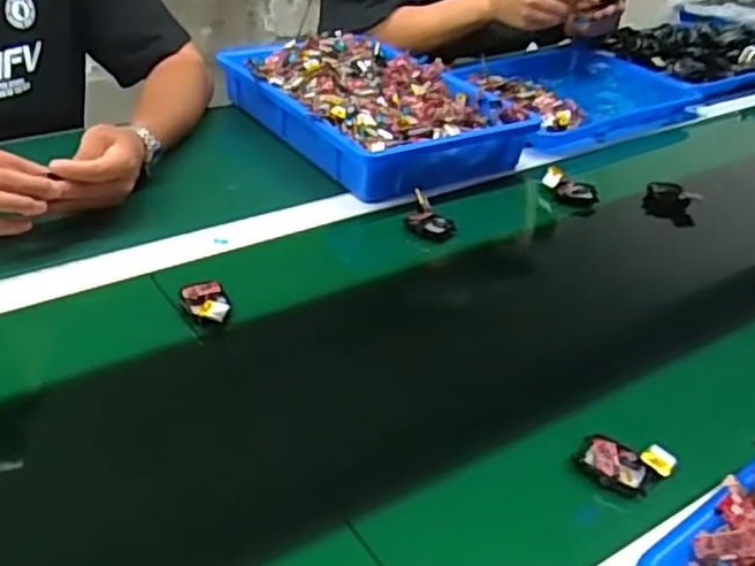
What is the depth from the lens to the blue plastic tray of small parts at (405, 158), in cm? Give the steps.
Edge pixels: (222, 73), (540, 126)
Actual size across the line of sight: about 40.7 cm
Size in the image = sqrt((540 - 222)^2 + (126 - 73)^2) = 322 px
Focal length: about 740 px
Depth = focal length * actual size / size in the image = 740 * 40.7 / 322 = 93.5 cm
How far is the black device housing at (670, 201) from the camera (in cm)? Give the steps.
Edge pixels: (642, 201), (694, 222)
Actual size across the line of sight: about 6.4 cm
Size in the image = sqrt((694 - 642)^2 + (222 - 201)^2) = 56 px
Depth = focal length * actual size / size in the image = 740 * 6.4 / 56 = 84.6 cm
